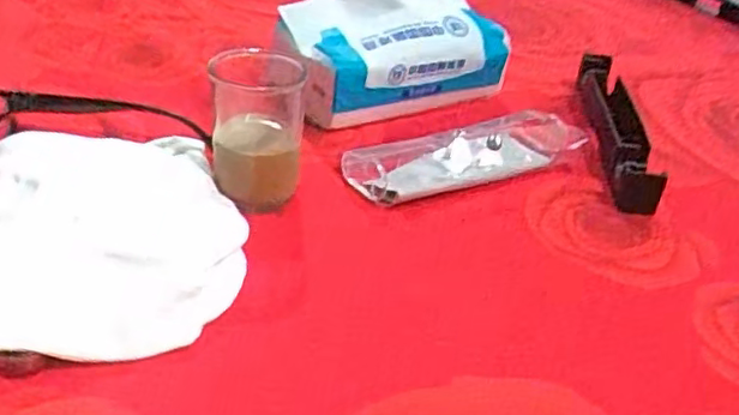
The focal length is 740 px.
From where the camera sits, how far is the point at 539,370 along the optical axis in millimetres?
335

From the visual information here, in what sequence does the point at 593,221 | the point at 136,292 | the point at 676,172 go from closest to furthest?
the point at 136,292 → the point at 593,221 → the point at 676,172

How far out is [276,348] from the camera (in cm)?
34.0

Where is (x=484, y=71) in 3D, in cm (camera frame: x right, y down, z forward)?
(8.4, -9.9, 53.9)

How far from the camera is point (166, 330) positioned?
0.329 meters

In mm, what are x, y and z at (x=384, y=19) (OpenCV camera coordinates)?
(10, -130, 511)

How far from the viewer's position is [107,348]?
0.318 meters

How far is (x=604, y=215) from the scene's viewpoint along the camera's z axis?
0.444 metres

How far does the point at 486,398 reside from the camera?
31.9 centimetres

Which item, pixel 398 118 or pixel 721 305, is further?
pixel 398 118

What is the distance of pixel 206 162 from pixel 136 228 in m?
0.078

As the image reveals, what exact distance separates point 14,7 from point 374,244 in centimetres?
42.4

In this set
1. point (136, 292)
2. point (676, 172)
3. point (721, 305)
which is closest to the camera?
point (136, 292)

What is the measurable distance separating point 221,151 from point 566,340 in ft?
0.674

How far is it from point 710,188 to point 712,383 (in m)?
0.185

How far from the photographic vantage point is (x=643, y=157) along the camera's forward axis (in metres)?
0.455

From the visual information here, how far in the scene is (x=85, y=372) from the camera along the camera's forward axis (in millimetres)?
313

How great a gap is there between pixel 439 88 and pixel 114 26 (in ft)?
0.961

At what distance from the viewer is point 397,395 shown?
31.7 cm

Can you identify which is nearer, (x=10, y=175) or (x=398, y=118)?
(x=10, y=175)

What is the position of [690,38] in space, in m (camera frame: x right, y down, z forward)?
(0.305, -0.160, 0.702)

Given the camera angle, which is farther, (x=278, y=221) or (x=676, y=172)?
(x=676, y=172)

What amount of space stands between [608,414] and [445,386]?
0.071m
